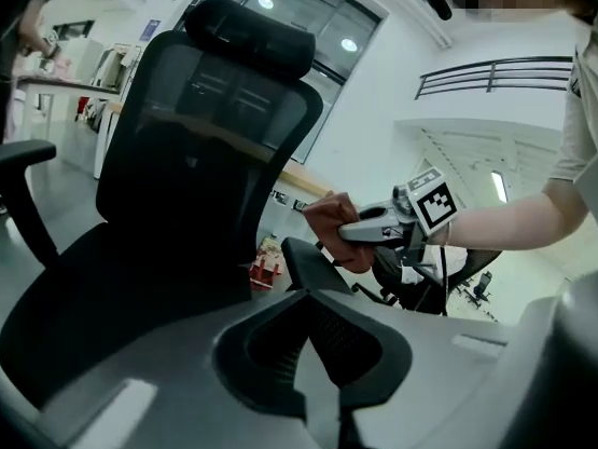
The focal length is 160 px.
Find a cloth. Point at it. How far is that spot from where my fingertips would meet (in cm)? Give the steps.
Where the fingertips would meet: pixel (318, 285), depth ≈ 11.0 cm
Cloth: pixel (333, 212), depth ≈ 28.0 cm
Ahead = object depth - fingertip depth = 28.0 - 11.0 = 17.0 cm
Right of the fingertips ≈ 3.7 cm
Down from the fingertips ≈ -5.1 cm
Distance = sqrt(ahead^2 + right^2 + down^2) = sqrt(17.0^2 + 3.7^2 + (-5.1)^2) = 18.1 cm
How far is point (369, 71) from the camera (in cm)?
231.1
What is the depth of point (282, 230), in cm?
189.8
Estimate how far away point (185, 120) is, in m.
0.300
